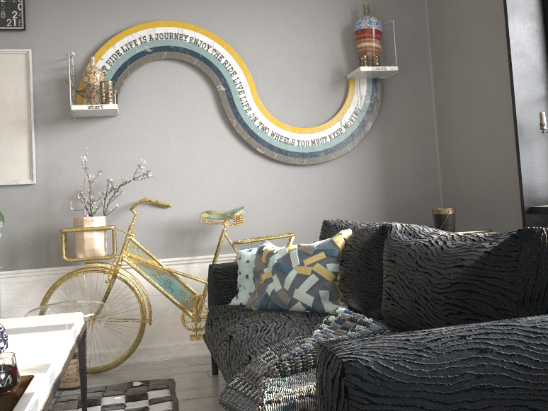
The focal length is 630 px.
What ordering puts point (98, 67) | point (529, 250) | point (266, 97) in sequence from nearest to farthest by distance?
point (529, 250), point (98, 67), point (266, 97)

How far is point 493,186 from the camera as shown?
3.62 metres

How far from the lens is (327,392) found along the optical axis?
131 centimetres

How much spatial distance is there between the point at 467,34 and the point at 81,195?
97.8 inches

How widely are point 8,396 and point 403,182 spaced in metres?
3.20

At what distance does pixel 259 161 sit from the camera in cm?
399

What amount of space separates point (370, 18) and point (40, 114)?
214cm

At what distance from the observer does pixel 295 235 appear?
4036 mm

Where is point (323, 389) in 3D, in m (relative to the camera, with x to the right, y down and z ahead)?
(0.10, 0.38, 1.32)

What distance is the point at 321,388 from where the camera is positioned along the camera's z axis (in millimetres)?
1335

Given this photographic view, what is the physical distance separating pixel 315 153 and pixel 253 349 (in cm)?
197

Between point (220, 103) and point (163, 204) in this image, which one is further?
point (220, 103)

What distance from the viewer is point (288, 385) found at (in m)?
1.60

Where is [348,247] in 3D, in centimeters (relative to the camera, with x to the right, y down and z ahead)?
(33, 18, 276)

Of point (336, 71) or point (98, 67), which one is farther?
point (336, 71)

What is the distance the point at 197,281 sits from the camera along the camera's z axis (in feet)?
12.1

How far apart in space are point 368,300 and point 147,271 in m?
1.54

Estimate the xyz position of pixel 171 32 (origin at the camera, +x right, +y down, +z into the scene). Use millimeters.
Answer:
(-638, -1081, 3843)

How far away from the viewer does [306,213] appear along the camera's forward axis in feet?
13.3

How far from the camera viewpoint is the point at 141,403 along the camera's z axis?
2.94m

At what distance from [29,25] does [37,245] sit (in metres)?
1.32

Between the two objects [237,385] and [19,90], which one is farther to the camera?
[19,90]

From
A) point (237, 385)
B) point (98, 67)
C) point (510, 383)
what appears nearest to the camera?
point (510, 383)
